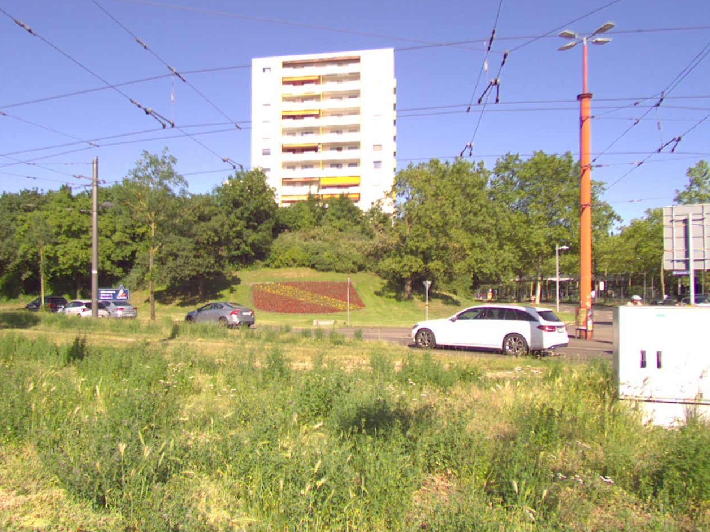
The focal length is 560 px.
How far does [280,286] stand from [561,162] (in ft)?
135

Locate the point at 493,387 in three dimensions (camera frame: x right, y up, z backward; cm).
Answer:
(223, -193, -951)

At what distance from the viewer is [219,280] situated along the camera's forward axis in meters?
51.5

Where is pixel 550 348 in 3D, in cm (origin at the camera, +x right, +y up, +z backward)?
(528, -221, -1613)

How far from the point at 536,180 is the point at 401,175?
34718 mm

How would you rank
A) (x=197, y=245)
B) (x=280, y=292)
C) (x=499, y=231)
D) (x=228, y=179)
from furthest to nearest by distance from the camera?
1. (x=499, y=231)
2. (x=228, y=179)
3. (x=280, y=292)
4. (x=197, y=245)

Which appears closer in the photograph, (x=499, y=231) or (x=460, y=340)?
(x=460, y=340)

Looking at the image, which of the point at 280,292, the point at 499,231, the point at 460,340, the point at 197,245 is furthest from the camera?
the point at 499,231

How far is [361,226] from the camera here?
197 feet

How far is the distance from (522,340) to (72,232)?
45.2 m

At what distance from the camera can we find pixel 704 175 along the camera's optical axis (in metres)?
58.8

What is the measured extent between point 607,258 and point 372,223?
40853 mm

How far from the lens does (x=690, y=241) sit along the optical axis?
31335 millimetres

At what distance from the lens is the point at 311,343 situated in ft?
58.9

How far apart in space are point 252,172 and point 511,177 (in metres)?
38.8

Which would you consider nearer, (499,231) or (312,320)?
(312,320)

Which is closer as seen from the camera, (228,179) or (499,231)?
(228,179)

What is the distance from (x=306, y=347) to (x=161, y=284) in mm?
30128

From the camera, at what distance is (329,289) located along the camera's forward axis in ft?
161

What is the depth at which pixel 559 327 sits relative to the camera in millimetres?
15987

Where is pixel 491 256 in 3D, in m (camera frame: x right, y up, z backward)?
(15.94, 1.03, -69.65)

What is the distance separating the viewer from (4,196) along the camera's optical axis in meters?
58.7

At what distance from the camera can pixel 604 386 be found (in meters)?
7.48
